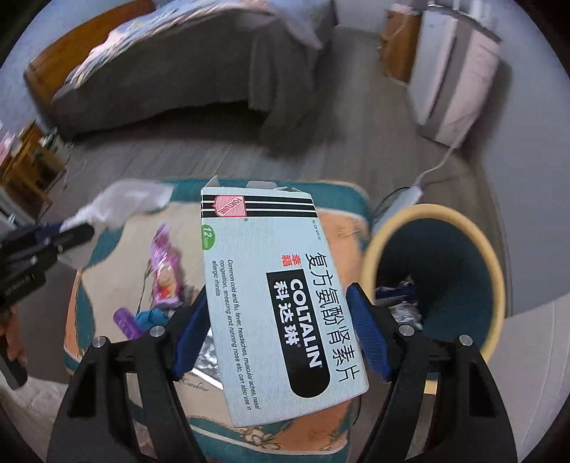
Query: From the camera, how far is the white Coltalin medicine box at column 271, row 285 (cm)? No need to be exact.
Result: 10
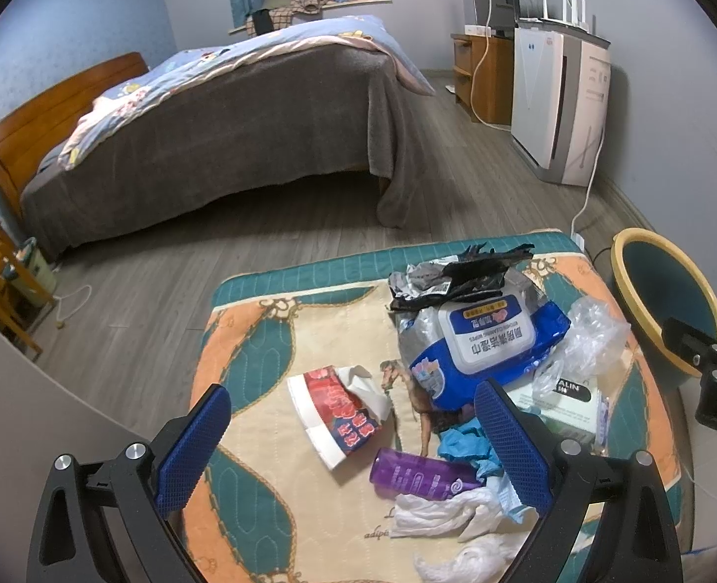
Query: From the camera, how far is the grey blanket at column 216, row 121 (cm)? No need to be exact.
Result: 66
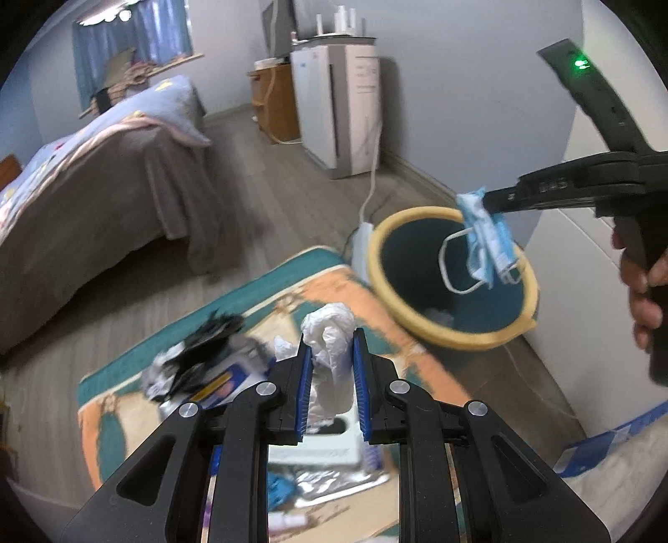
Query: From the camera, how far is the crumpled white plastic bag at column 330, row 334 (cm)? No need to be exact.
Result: 11
